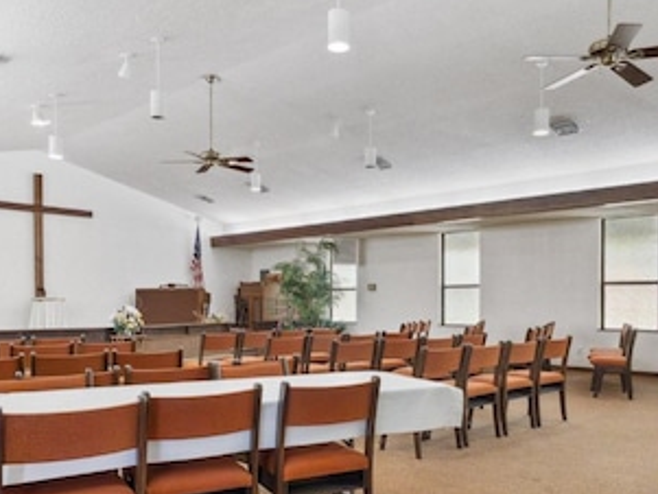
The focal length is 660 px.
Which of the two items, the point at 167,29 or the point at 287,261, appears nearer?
the point at 167,29

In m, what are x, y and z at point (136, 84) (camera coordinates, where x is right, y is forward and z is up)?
(-2.02, 7.18, 1.70)

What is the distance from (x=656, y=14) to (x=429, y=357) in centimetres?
337

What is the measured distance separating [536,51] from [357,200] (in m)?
6.26

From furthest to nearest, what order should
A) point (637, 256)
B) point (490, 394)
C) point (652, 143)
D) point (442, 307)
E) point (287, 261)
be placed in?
point (287, 261) > point (442, 307) > point (637, 256) > point (652, 143) > point (490, 394)

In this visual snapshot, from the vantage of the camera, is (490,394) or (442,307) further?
(442,307)

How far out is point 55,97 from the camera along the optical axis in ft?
24.1

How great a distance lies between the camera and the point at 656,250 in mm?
9639

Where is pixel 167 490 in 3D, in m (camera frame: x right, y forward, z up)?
(-0.63, 2.51, -0.95)

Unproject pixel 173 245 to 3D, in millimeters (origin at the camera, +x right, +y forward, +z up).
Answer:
(-3271, 14079, -17)

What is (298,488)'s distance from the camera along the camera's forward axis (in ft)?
9.19

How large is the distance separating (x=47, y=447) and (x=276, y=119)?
714 cm

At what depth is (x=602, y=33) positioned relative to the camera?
233 inches

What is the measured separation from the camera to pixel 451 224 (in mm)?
11177

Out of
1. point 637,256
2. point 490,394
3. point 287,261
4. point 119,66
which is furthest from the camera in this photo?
point 287,261

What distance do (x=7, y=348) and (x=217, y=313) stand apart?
953cm

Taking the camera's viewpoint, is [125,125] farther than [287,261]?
No

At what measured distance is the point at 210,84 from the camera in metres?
7.78

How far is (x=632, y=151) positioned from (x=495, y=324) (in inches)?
165

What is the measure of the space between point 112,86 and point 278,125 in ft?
8.43

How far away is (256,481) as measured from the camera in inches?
106

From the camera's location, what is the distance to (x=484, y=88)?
732 cm

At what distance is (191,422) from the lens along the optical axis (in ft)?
8.14
